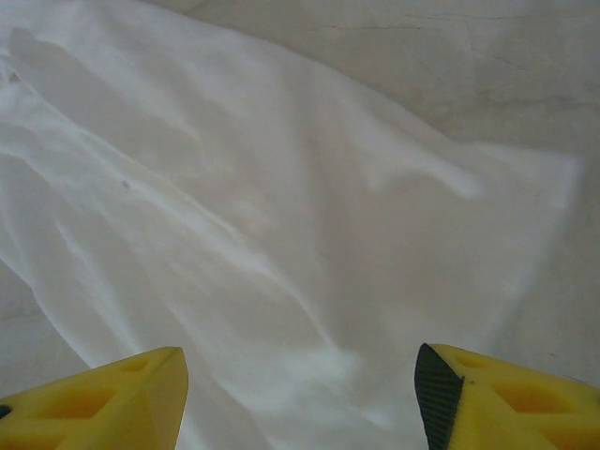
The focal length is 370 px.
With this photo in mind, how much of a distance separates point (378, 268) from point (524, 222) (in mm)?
65

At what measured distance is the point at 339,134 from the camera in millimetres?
194

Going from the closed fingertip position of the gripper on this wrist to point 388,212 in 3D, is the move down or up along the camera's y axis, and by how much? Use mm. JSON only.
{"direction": "up", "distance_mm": 42}

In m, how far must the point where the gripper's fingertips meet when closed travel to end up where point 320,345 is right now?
0.094

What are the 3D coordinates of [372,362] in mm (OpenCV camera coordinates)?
(36, 64, 172)

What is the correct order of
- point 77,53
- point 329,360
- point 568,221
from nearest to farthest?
1. point 568,221
2. point 329,360
3. point 77,53

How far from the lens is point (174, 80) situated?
9.69 inches

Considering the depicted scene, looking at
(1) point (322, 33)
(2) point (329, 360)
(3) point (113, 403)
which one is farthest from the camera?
(1) point (322, 33)

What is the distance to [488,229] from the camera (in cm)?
16.0

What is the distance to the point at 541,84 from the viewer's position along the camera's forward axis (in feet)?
0.522

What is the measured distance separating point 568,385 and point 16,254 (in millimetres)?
353

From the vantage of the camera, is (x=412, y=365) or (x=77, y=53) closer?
(x=412, y=365)

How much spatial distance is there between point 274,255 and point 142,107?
0.485 ft

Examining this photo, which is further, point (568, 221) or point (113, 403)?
point (568, 221)

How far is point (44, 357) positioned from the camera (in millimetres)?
262

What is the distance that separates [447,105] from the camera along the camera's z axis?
0.570 feet

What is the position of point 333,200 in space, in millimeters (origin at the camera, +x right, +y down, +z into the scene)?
(19, -13, 190)

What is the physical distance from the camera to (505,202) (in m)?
0.159

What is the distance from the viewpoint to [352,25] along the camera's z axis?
19.9 cm

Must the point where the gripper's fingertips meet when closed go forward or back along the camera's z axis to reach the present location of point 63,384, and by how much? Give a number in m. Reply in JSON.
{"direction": "back", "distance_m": 0.022}

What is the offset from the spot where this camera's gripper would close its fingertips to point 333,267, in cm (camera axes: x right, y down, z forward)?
(1.7, -1.4, 9.3)

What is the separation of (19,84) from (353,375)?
354 mm

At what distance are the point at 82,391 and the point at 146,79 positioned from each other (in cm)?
23.9

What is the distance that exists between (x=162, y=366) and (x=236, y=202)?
0.141 metres

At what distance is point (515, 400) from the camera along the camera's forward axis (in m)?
0.071

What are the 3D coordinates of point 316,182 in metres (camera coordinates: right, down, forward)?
(0.011, -0.023, 0.195)

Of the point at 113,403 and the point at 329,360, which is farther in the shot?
the point at 329,360
